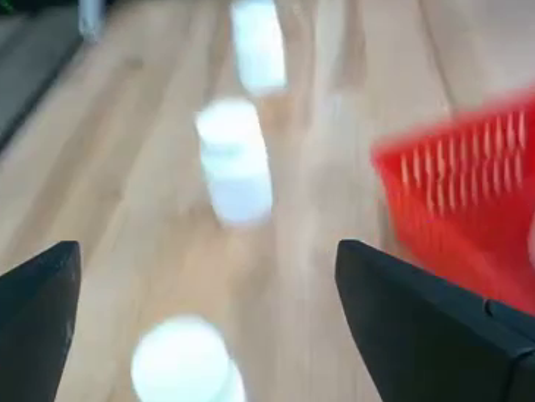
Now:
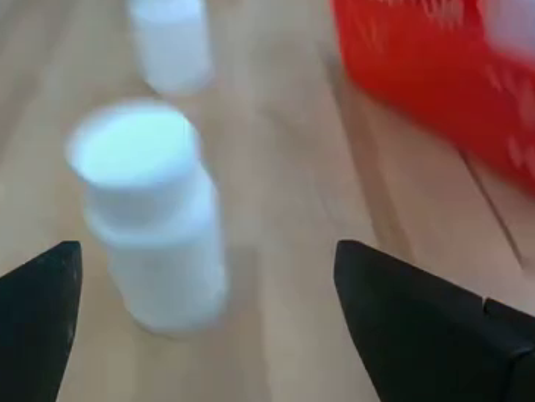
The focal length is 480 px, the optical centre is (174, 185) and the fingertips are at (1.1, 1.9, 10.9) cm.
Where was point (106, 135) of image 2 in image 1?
[153, 348]
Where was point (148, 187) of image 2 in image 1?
out of view
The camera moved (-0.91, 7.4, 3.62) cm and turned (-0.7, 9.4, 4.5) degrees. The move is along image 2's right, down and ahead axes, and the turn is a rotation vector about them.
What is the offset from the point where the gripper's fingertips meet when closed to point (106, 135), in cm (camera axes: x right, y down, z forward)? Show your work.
Match in image 1: (153, 348)
Lens distortion: small
Corrected for the turn = (153, 348) rotated by (0.7, -9.4, -4.5) degrees = (86, 349)
Disparity in y = 349 − 135 = 214 px
Pixels from centre = 349 − 185 = 164 px
Depth = (focal length × move down − pixels from centre × move ahead) / disparity = (480 × 7.4 − 164 × 3.62) / 214 = (3552 − 593.68) / 214 = 2958.32 / 214 = 13.8 cm
Right of the camera = (x − centre x) × depth / focal length = (106 − 174) × 13.8 / 480 = -2.0 cm
Down from the camera = (y − centre y) × depth / focal length = (135 − 185) × 13.8 / 480 = -1.4 cm
Offset = (right, down, depth) − fingertips = (-2.0, -1.4, 13.8) − (1.1, 1.9, 10.9) = (-3.1, -3.3, 2.9) cm
Is that point where the fingertips would close? no
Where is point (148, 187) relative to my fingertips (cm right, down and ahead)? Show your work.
Match in image 1: out of view, so can't triangulate
Estimated depth ≈ 12.3 cm
Right of the camera = (x − centre x) × depth / focal length = (148 − 174) × 12.3 / 480 = -0.7 cm
Down from the camera = (y − centre y) × depth / focal length = (187 − 185) × 12.3 / 480 = 0.1 cm
Offset = (right, down, depth) − fingertips = (-0.7, 0.1, 12.3) − (1.1, 1.9, 10.9) = (-1.8, -1.8, 1.4) cm
Is that point where the fingertips would close? no
